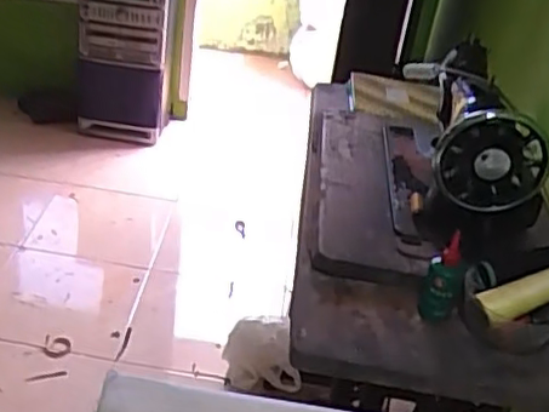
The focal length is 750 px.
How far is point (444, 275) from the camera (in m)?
0.898
